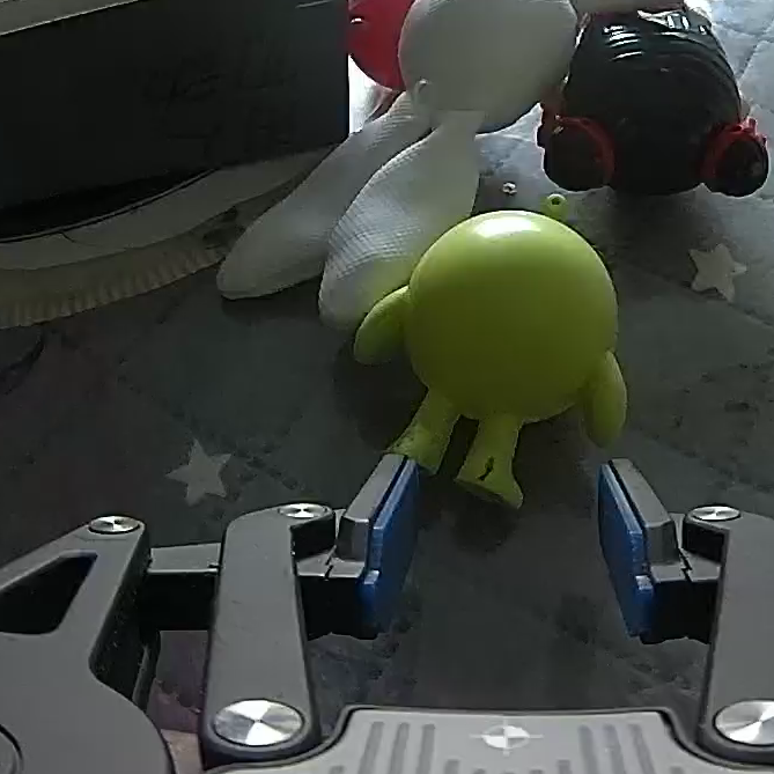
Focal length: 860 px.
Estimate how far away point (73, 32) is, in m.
0.22
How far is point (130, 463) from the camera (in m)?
0.19
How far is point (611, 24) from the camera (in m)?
0.27
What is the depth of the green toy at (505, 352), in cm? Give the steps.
Physical size ~ 5.3 cm
Edge pixels: (414, 415), (611, 280)
Size in pixels = sqrt((611 - 414)**2 + (415 - 280)**2) = 239 px
Depth = focal length * physical size / size in pixels = 860 * 5.3 / 239 = 19.1 cm
